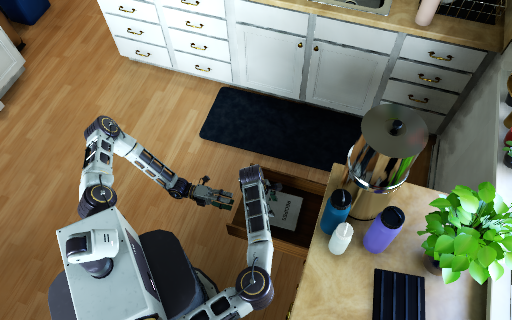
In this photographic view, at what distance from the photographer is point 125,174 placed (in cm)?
264.5

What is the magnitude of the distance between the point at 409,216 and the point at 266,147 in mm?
1360

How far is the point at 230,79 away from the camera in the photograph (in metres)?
2.839

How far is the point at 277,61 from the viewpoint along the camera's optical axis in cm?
254.2

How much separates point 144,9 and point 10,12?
1.592 metres

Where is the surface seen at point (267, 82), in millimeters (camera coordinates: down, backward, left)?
(-538, -2746, -80)

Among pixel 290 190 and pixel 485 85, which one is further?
pixel 485 85

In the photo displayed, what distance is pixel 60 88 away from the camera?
119.60 inches

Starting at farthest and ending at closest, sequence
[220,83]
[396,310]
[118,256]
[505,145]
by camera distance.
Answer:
[220,83] > [505,145] > [396,310] > [118,256]

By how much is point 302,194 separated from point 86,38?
254.6 cm

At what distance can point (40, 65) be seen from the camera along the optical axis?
10.381 feet

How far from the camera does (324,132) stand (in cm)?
276.5

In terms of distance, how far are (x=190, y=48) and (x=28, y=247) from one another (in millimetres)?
1622

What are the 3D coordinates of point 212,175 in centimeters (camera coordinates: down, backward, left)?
(10.3, -262.8, 28.9)

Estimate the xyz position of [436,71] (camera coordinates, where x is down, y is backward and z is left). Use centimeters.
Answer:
(-48.8, -218.5, -99.6)

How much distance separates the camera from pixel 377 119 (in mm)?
1149

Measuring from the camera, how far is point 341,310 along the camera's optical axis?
1.320 meters

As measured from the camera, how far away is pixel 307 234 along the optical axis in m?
1.637

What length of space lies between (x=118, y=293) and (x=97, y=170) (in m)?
0.459

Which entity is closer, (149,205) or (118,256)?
(118,256)

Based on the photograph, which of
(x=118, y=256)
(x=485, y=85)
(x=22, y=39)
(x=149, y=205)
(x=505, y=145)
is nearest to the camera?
(x=118, y=256)

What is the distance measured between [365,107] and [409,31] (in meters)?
0.683

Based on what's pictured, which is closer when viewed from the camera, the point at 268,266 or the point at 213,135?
the point at 268,266
